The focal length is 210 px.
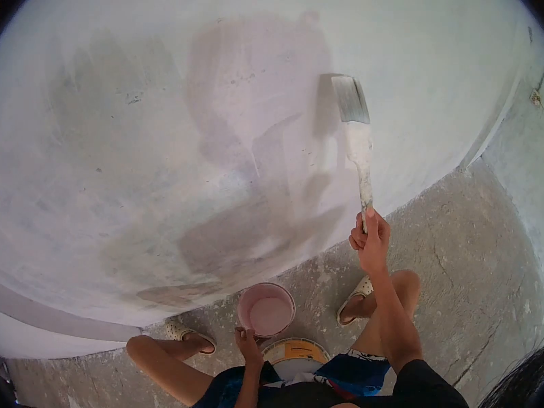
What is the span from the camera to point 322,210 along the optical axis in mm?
576

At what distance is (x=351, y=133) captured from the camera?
0.26 m

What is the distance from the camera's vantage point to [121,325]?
2.121 feet

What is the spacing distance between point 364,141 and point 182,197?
0.29 metres

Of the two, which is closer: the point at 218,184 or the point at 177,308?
the point at 218,184

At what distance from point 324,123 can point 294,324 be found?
0.80 metres

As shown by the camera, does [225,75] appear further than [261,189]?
No

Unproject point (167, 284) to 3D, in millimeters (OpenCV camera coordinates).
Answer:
(-304, 233, 523)

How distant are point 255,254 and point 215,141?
1.420 feet

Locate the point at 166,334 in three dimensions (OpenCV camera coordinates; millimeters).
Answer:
(-496, 608, 751)

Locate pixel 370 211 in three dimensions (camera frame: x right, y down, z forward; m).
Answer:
(0.158, 0.012, 0.311)

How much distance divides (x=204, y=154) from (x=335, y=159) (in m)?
0.27

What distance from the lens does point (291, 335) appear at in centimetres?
77.8

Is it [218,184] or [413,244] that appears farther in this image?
[413,244]

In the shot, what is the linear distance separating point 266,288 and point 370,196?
45.0 cm

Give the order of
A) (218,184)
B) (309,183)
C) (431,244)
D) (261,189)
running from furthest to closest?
(431,244) > (309,183) > (261,189) > (218,184)

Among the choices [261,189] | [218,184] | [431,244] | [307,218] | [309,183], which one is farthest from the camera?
[431,244]

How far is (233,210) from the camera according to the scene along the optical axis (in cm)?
39.8

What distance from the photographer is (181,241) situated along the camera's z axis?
39.9 centimetres

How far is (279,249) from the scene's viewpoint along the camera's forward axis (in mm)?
666

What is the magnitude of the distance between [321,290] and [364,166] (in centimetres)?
73.1

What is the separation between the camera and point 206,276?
59.1 cm

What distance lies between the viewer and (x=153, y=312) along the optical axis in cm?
71.7
